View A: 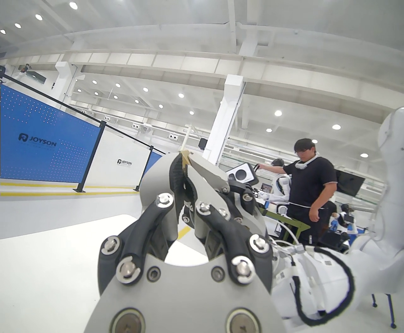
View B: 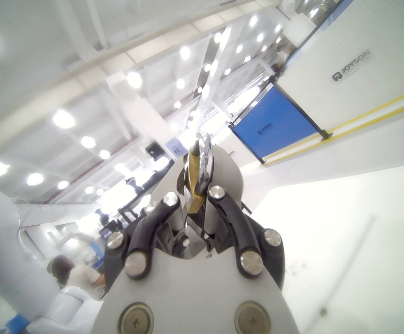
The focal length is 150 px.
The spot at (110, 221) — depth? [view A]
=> approximately 58cm
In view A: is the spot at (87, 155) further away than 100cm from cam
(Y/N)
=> Y
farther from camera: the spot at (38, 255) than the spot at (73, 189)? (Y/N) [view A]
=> N
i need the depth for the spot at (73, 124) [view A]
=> approximately 194cm
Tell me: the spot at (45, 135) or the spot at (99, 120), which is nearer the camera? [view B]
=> the spot at (45, 135)
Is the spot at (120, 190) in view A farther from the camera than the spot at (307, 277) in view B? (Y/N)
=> Y
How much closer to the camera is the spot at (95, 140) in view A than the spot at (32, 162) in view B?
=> 64cm
